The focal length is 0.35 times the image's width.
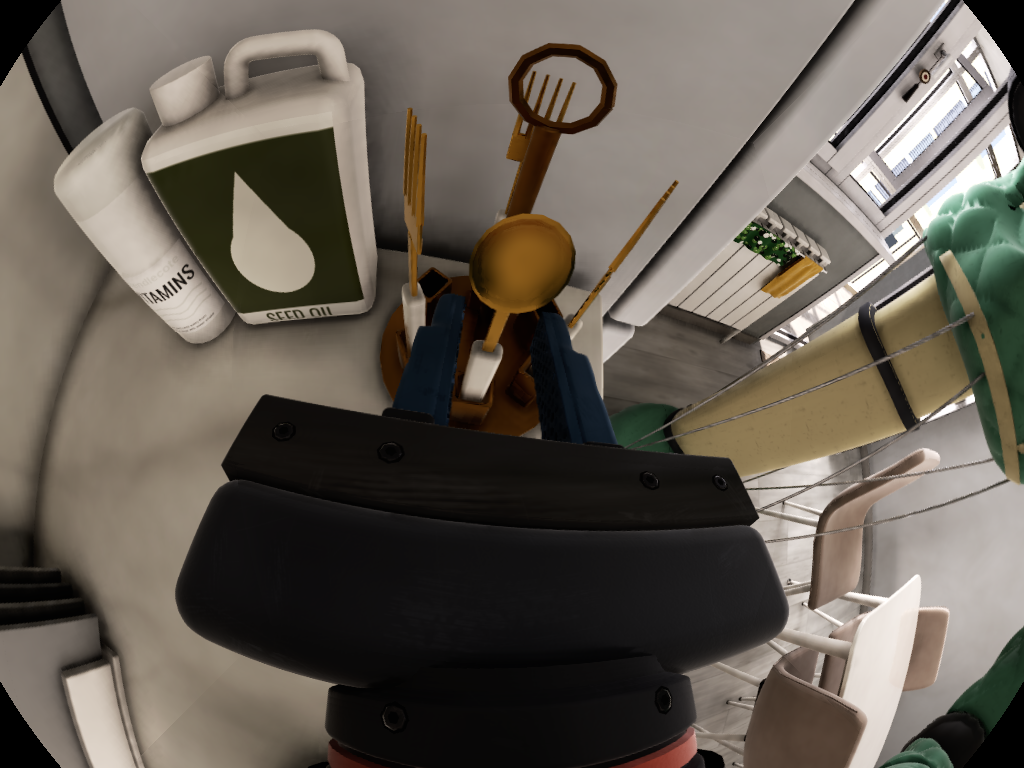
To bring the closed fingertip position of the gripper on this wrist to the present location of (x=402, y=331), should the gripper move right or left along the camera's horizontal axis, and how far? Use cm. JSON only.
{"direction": "left", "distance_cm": 6.5}

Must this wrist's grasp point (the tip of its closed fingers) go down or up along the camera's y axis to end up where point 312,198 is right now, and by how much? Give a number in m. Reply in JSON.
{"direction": "up", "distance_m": 0.072}

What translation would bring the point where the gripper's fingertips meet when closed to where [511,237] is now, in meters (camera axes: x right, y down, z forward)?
(0.005, -0.017, -0.051)

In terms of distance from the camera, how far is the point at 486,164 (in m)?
0.24

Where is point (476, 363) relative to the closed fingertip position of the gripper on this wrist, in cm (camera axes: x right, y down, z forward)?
(-1.2, 1.6, 2.2)

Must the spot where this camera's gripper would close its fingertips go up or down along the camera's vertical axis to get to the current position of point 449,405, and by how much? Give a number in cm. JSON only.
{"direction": "down", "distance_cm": 3.2}

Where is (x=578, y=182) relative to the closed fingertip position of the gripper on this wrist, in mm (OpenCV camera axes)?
(58, -132, 95)

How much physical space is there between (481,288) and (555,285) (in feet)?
0.08

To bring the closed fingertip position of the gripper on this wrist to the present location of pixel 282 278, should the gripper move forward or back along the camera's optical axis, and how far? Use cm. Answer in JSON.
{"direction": "forward", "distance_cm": 5.2}

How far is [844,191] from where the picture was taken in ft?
2.53

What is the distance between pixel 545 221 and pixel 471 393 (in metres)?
0.14

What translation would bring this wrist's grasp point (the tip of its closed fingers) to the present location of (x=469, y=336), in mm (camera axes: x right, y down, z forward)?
(-28, -12, 131)

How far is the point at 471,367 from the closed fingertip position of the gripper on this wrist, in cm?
3.6

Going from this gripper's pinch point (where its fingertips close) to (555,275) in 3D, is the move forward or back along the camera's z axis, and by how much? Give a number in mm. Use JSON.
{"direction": "back", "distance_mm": 39}

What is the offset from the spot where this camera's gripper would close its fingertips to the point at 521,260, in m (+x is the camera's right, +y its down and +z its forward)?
(0.009, -0.014, -0.040)

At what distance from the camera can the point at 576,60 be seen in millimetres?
152

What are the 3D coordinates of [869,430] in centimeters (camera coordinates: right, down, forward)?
(75.1, 9.8, 47.5)

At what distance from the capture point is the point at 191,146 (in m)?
0.09

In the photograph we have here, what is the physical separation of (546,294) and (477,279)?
0.95 inches

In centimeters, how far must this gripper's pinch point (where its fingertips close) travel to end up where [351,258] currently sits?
12.5
